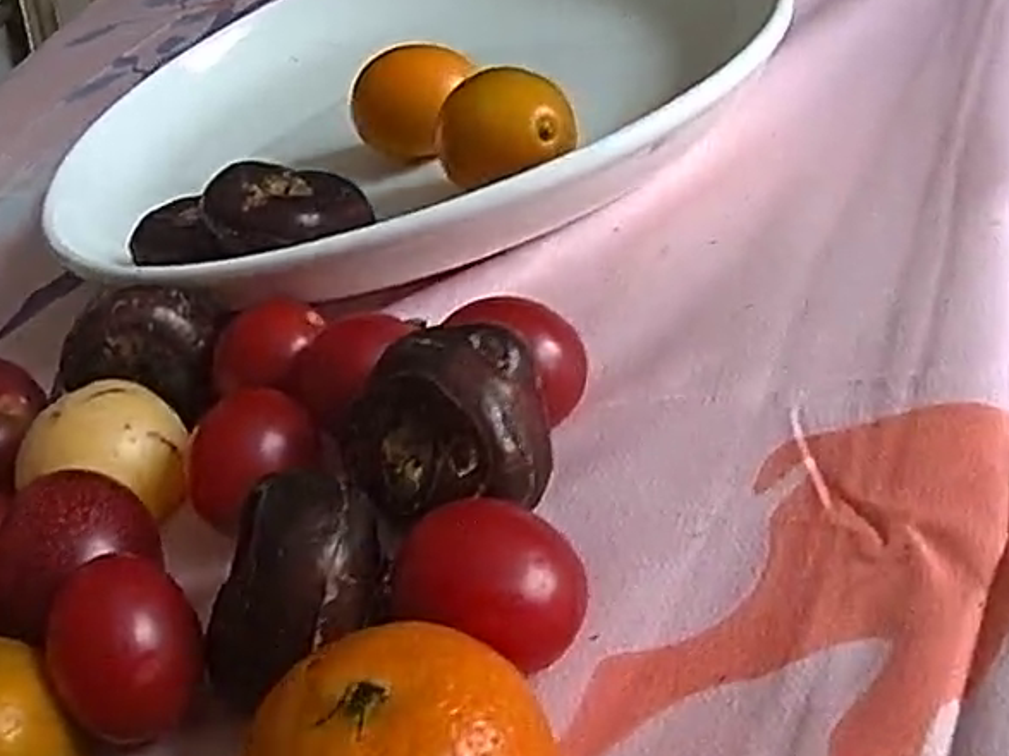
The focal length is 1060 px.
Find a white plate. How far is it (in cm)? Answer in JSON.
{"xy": [642, 9], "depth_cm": 35.5}
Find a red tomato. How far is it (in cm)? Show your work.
Location: (480, 567)
Opposite edges: (406, 539), (585, 616)
Size in pixels = √((585 - 406)² + (616 - 539)²) = 195 px
Physical size ≈ 3.1 cm
Distance from the camera = focal length · physical size / size in pixels = 1060 · 3.1 / 195 = 16.9 cm
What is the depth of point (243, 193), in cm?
25.5
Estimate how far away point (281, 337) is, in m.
0.236
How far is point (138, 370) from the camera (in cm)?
24.1
